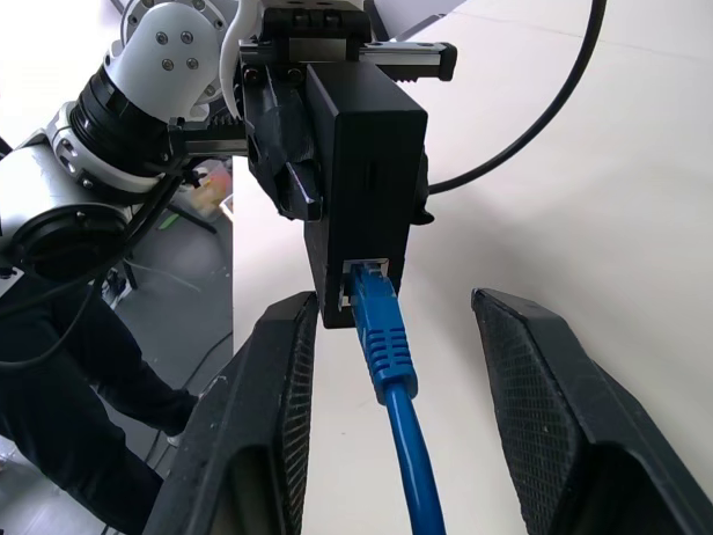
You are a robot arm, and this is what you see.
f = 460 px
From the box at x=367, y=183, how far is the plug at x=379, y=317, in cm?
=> 2.9 centimeters
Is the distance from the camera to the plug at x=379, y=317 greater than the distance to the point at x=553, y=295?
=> No
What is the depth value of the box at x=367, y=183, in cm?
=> 9.9 centimeters
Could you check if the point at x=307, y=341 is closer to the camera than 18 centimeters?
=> Yes
